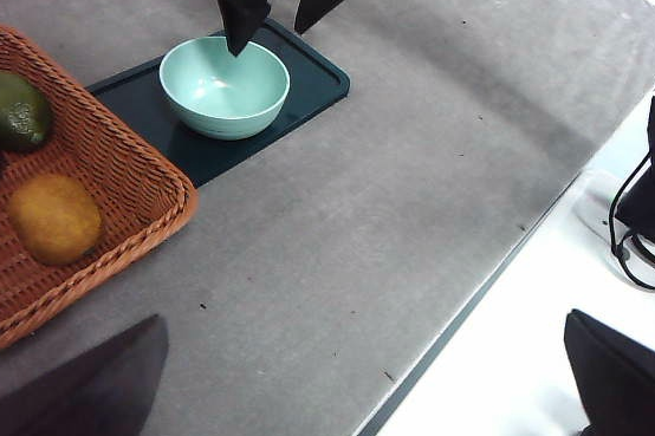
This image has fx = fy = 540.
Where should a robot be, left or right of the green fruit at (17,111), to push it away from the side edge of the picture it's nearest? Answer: Left
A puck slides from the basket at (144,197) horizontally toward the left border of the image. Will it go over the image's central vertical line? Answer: No
